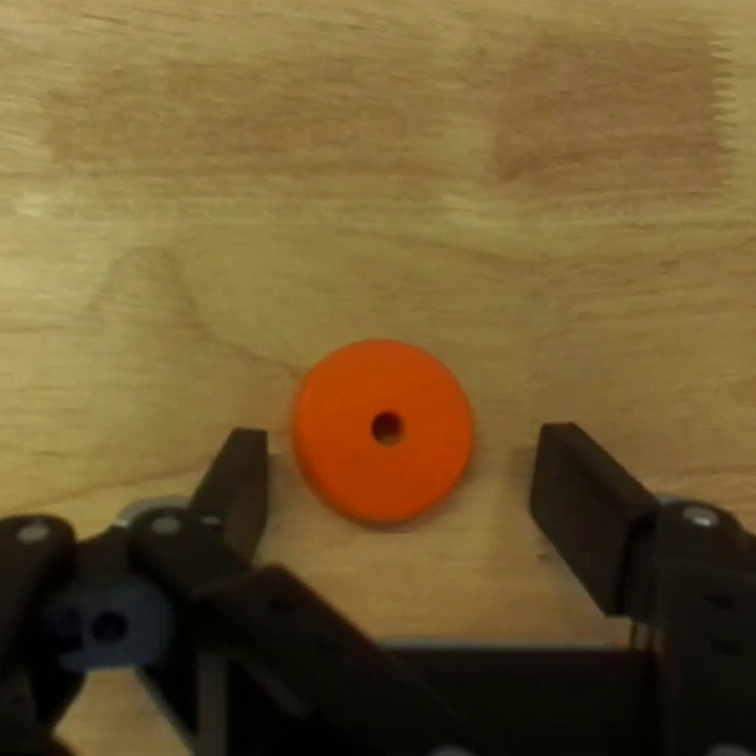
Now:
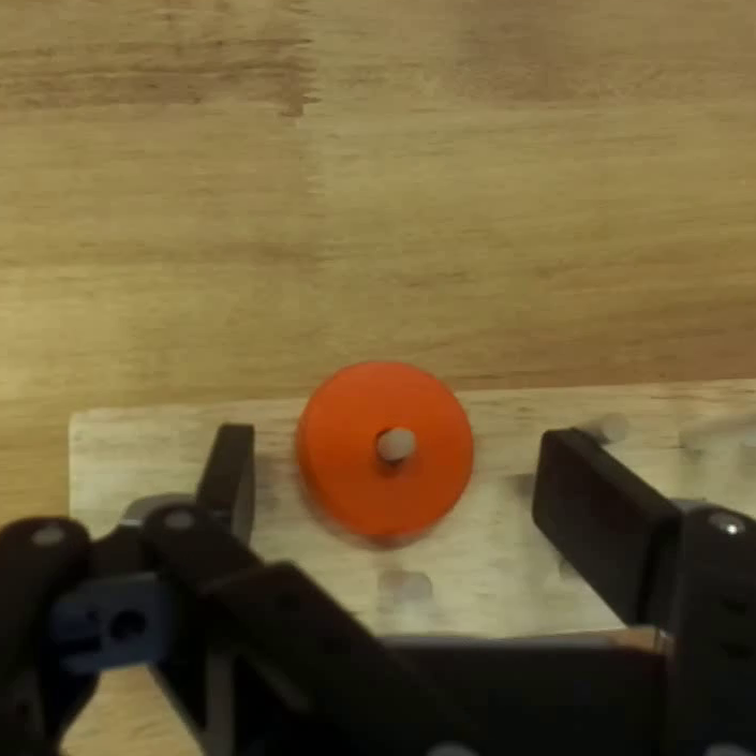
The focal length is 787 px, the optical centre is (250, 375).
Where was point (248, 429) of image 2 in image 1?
moved
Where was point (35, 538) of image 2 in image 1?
on the gripper
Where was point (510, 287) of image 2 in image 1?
out of view
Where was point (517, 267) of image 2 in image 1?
out of view
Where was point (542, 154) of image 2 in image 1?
out of view
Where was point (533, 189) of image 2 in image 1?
out of view
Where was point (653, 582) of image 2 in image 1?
on the gripper
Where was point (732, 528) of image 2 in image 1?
on the gripper
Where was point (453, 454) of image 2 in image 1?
moved
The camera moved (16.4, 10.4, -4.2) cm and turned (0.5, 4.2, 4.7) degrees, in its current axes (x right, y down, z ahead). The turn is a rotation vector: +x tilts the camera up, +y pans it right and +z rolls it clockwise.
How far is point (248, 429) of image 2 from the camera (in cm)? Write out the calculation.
Same point in image 1: it moved, so can't triangulate
Estimated depth ≈ 18.1 cm
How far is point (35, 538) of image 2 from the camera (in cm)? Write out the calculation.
Same point in image 1: it moves with the camera, so can't triangulate
Estimated depth ≈ 11.1 cm
